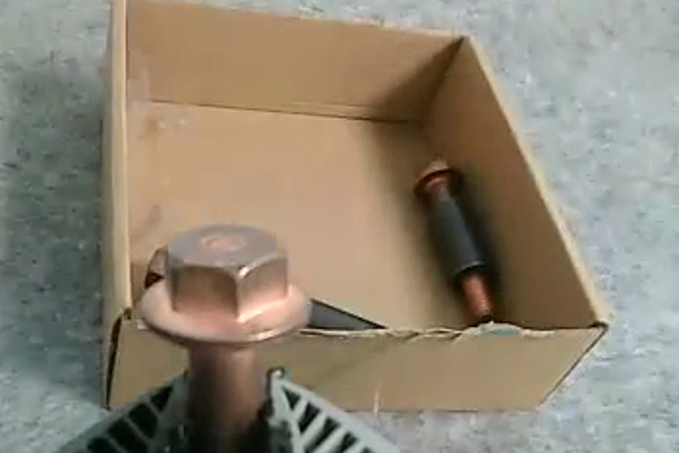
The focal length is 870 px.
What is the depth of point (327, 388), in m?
0.277
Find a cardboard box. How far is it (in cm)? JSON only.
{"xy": [289, 126], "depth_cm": 38.5}
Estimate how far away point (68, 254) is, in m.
0.314
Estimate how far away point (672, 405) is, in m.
0.325
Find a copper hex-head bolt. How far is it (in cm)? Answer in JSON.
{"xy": [225, 297], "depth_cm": 11.1}
